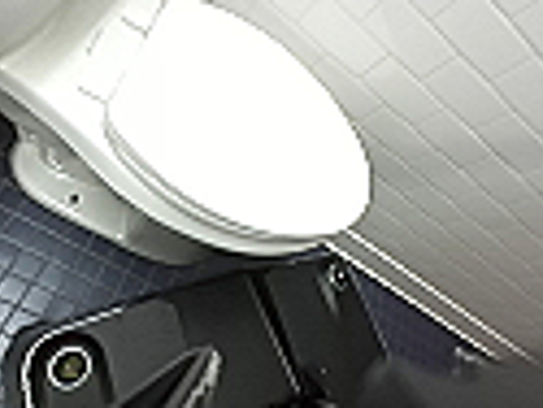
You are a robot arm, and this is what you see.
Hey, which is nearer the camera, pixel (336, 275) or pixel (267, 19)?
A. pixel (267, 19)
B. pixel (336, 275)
A

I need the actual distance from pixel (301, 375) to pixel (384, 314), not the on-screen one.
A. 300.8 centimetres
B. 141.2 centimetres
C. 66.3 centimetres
C

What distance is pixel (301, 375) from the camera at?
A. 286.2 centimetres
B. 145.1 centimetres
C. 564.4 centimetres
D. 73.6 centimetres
D

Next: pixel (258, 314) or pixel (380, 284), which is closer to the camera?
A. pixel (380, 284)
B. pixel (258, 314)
B

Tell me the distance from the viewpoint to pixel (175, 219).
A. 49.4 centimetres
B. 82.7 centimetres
A

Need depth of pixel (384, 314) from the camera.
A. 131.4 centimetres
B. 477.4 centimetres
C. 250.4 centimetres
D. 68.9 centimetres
A

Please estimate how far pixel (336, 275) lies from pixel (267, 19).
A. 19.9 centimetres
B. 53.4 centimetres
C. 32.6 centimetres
B

